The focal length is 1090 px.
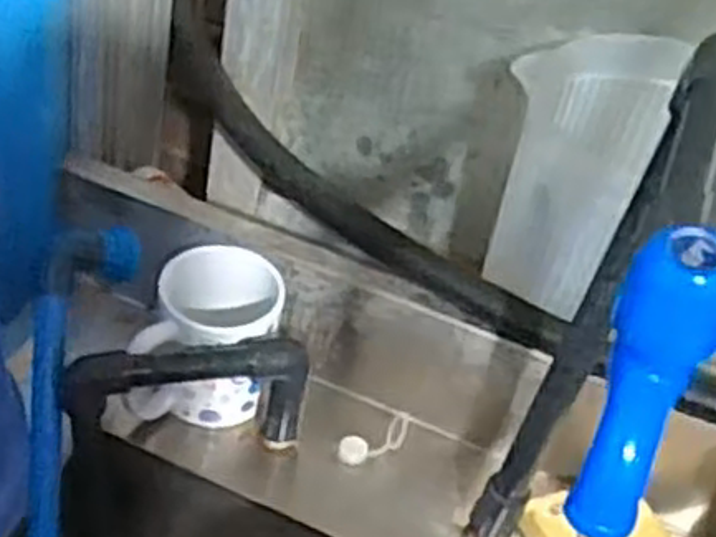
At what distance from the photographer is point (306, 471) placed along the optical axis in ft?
2.482

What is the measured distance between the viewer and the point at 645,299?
1.012ft

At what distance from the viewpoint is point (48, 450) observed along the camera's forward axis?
0.655 m

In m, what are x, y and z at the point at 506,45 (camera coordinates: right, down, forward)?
(0.090, -0.141, 0.732)

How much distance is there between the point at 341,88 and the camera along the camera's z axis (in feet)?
2.659

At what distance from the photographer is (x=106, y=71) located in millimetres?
796

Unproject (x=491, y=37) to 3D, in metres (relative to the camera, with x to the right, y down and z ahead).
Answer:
(0.081, -0.147, 0.733)

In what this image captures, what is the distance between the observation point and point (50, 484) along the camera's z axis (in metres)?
0.655

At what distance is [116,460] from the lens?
2.471 feet

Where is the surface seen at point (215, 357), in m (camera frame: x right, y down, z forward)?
(-0.088, 0.055, 0.655)

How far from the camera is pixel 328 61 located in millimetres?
802

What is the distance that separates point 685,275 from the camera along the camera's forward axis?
0.302 metres
